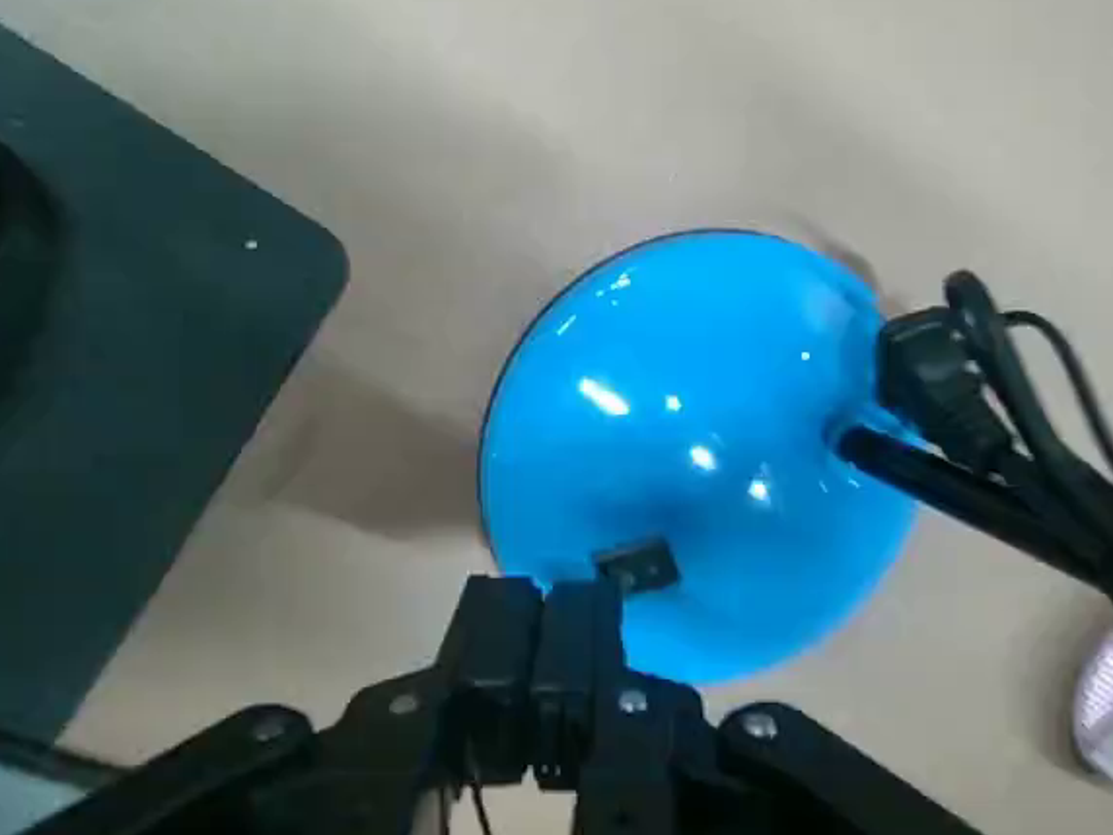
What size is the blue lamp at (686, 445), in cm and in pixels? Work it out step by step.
Physical size: about 13.4 cm
Endpoints: (651, 242), (727, 678)
Apparent size = sqrt((727 - 651)^2 + (678 - 242)^2) = 443 px
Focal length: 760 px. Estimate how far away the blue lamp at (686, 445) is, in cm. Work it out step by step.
Distance from the camera = focal length * physical size / apparent size = 760 * 13.4 / 443 = 23.0 cm
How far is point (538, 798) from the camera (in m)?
0.239
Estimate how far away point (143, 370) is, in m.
0.186
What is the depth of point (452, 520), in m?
0.214
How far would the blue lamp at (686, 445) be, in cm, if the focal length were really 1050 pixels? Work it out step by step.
Distance from the camera = focal length * physical size / apparent size = 1050 * 13.4 / 443 = 31.8 cm
